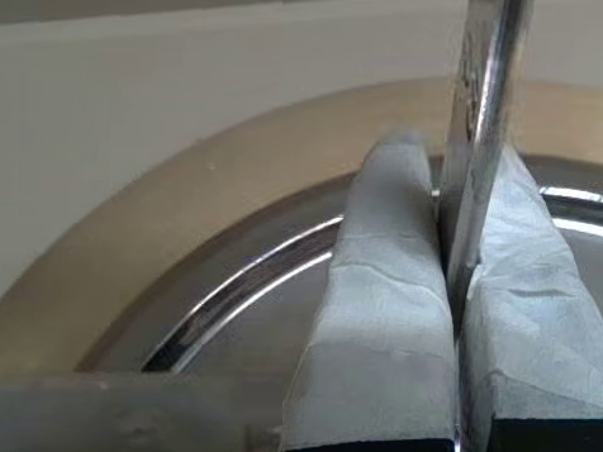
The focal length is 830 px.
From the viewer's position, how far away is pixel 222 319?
196 millimetres

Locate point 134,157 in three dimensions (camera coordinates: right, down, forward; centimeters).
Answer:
(-4.9, -2.0, 24.7)

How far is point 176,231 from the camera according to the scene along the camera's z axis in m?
0.206

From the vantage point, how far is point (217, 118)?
0.254 m

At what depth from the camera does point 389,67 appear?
263 millimetres

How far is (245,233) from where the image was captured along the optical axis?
20.6 centimetres

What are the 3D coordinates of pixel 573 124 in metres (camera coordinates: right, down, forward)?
(0.076, -0.028, 0.223)

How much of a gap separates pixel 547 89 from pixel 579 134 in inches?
0.69

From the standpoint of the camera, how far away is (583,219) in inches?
8.48

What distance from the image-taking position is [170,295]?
0.198 metres

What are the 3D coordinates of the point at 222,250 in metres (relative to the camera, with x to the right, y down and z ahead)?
(-0.019, 0.006, 0.204)

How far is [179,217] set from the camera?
20.8cm

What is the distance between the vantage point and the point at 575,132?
0.728ft
